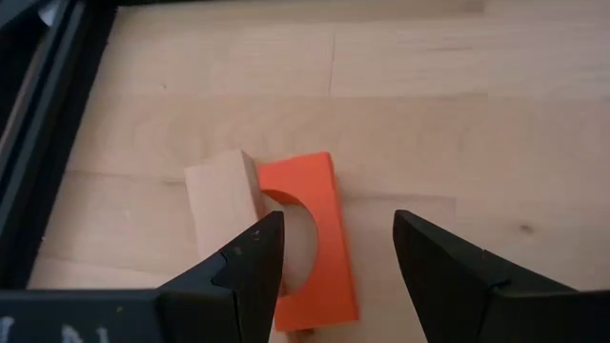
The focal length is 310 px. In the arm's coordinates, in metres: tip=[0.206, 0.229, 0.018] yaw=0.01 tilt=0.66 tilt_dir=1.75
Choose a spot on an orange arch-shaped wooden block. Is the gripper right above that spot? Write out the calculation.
Orange arch-shaped wooden block: pixel (332, 243)
Spot straight below the gripper: (336, 228)
Error right in the picture ≈ -0.001 m
Error up in the picture ≈ -0.006 m
Picture right, in the arm's axes = (cos(yaw), sin(yaw)) = (cos(0.01), sin(0.01)) = (1.000, 0.010)
Picture up, in the arm's axes = (-sin(yaw), cos(yaw)) = (-0.010, 1.000)
Move = error right * picture right + error up * picture up = -0.001 * (1.000, 0.010) + (-0.006) * (-0.010, 1.000) = (-0.001, -0.006) m
New position = tip + move = (0.206, 0.229) + (-0.001, -0.006) = (0.205, 0.223) m
Length of the move = sqrt((-0.001)^2 + (-0.006)^2) = 0.006 m
Lined up (within 0.02 m)? 0.006 < 0.02, so yes
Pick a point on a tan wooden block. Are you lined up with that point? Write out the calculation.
Tan wooden block: pixel (221, 202)
Spot straight below the gripper: (336, 228)
Error right in the picture ≈ -0.049 m
Error up in the picture ≈ 0.013 m
Picture right, in the arm's axes = (cos(yaw), sin(yaw)) = (cos(0.01), sin(0.01)) = (1.000, 0.010)
Picture up, in the arm's axes = (-sin(yaw), cos(yaw)) = (-0.010, 1.000)
Move = error right * picture right + error up * picture up = -0.049 * (1.000, 0.010) + 0.013 * (-0.010, 1.000) = (-0.049, 0.013) m
New position = tip + move = (0.206, 0.229) + (-0.049, 0.013) = (0.157, 0.242) m
Length of the move = sqrt((-0.049)^2 + 0.013^2) = 0.051 m
Lined up (within 0.02 m)? 0.051 >= 0.02, so no
